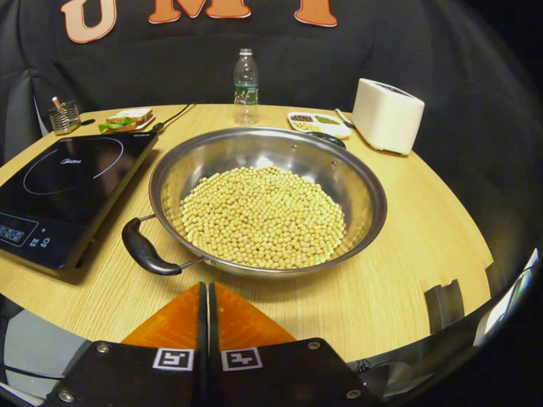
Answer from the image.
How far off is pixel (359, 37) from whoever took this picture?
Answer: 63.0 centimetres
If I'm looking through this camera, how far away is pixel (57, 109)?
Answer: 39.3 centimetres
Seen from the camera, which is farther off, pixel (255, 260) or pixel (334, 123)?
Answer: pixel (334, 123)
